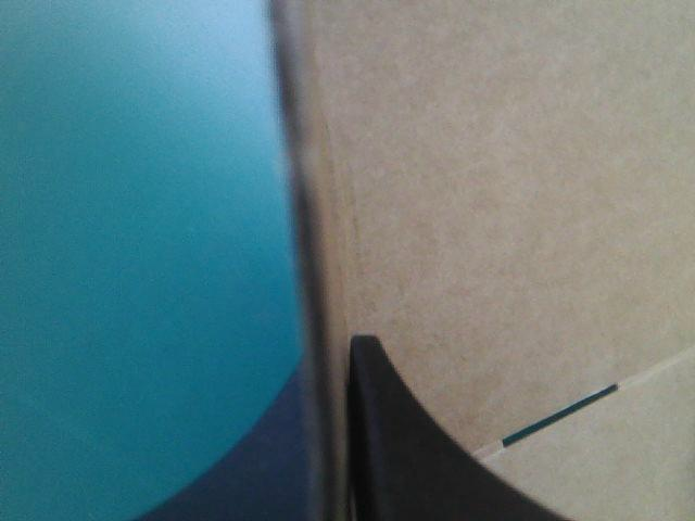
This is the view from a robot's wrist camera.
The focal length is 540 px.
From where this photo was taken, how far away is point (546, 194)? No need to be exact.
0.28 metres
I'm trying to tell which is farther from the camera, point (545, 429) or point (466, 491).
Point (545, 429)
Which is the far one, point (393, 487) or point (604, 390)?
Point (604, 390)
What depth does the camera see point (609, 335) at? No need to be exact.
0.27 metres
I want to know how far point (604, 390) is from point (393, 487). No need to be exact.
0.24 metres
How far is point (664, 230) from me, looking through this camera? No need to be exact.
0.26 metres
